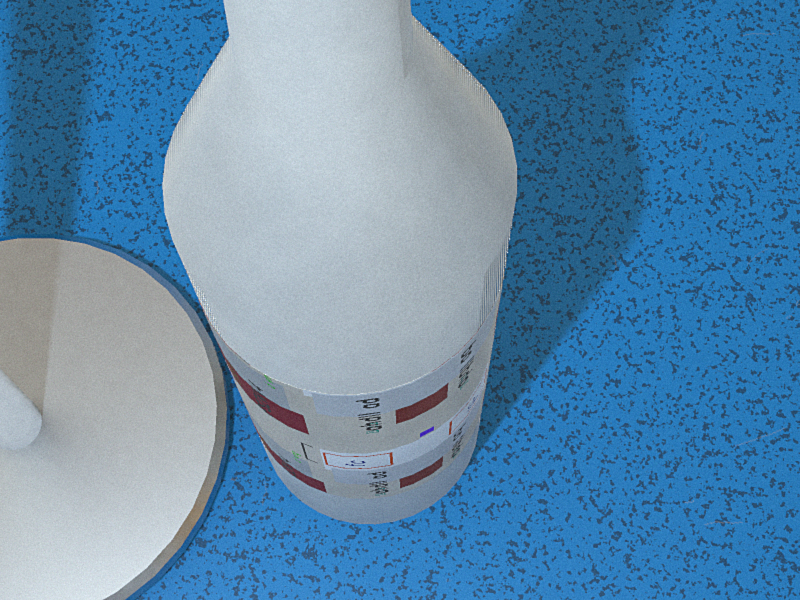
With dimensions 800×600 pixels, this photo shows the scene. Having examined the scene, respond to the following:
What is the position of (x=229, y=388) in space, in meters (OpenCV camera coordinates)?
(-0.060, 0.031, 0.452)

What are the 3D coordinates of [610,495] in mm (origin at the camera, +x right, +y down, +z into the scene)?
(72, 67, 437)

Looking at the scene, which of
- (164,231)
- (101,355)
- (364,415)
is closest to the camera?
(364,415)

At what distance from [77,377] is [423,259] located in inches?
8.82

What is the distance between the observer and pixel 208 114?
0.241 m

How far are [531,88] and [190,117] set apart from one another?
0.260 meters

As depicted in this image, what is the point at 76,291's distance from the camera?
0.451m

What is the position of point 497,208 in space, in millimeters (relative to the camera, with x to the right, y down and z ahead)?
(20, -19, 264)

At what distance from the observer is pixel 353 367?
10.87 inches

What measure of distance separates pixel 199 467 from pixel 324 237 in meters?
0.206

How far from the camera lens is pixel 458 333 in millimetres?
285

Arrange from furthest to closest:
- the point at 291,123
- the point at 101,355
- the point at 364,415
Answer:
1. the point at 101,355
2. the point at 364,415
3. the point at 291,123

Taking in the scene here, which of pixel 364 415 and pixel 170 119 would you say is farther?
pixel 170 119

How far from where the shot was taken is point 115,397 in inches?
17.21

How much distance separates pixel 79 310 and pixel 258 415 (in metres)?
0.125

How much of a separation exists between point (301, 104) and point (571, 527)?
0.254m

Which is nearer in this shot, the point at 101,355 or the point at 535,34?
the point at 101,355

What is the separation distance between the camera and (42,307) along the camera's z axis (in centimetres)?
44.9

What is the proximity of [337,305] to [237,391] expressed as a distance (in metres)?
0.206

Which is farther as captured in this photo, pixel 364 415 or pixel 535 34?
pixel 535 34

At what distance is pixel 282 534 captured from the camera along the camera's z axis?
43.3 centimetres

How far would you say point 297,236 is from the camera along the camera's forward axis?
9.48 inches

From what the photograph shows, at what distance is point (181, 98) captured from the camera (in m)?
0.495
